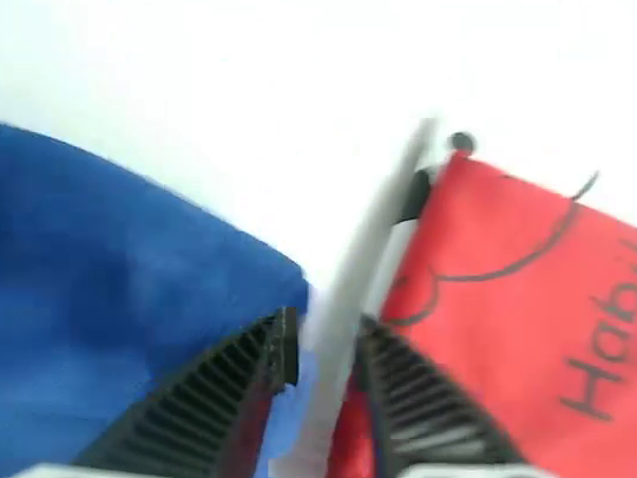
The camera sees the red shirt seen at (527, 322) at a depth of 6.7 in.
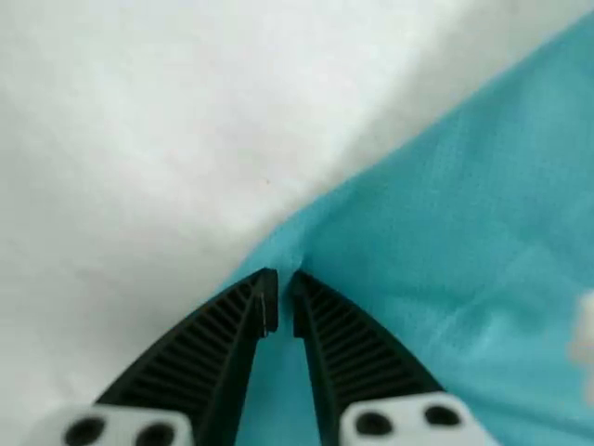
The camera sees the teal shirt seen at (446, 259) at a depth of 4.9 in.
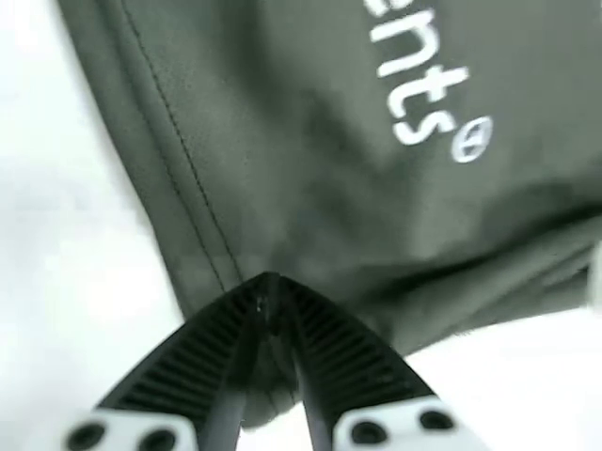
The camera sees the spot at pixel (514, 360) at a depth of 6.3 in.
